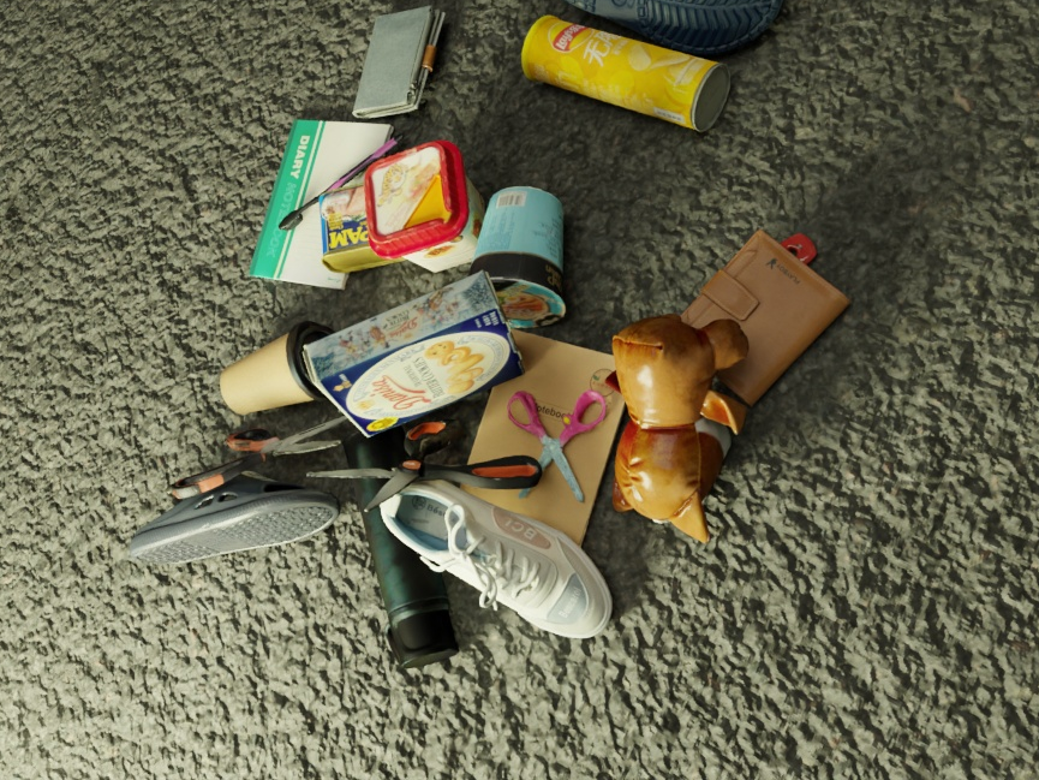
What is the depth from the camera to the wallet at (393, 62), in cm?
132.2
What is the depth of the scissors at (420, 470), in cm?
106.1
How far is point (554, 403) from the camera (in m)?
1.102
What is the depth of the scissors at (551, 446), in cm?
108.9
